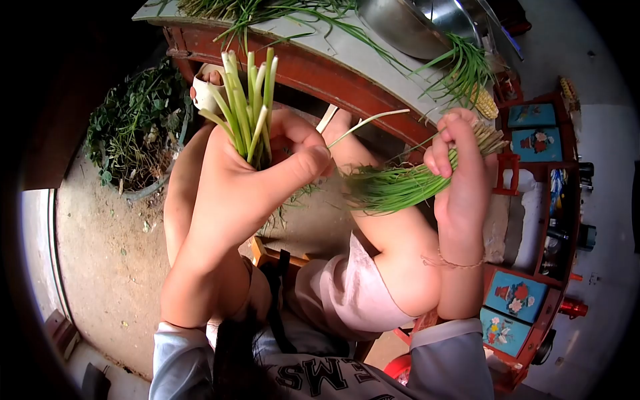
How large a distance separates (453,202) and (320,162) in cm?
11.4

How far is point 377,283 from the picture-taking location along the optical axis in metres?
0.30

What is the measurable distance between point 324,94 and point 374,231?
27.0 cm

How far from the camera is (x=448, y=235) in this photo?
0.574ft

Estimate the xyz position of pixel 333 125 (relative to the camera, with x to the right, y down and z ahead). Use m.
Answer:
(-0.006, -0.198, 0.477)

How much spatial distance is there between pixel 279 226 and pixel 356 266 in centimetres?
52.0

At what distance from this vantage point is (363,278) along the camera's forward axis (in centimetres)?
31.2

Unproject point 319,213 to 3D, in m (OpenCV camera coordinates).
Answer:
(-0.067, 0.029, 0.836)

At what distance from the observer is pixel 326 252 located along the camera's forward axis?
875 millimetres

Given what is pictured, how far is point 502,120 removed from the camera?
1799 mm

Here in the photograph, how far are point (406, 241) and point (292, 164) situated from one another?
238mm

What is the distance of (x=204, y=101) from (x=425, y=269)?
541 mm

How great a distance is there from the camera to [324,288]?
353 mm

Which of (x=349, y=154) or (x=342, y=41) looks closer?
(x=342, y=41)

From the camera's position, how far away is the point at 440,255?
0.21 meters

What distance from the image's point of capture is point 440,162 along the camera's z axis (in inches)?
6.30

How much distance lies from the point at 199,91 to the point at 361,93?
36.1cm

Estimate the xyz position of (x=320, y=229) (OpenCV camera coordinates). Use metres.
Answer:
(-0.064, 0.093, 0.841)

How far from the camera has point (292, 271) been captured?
535 millimetres
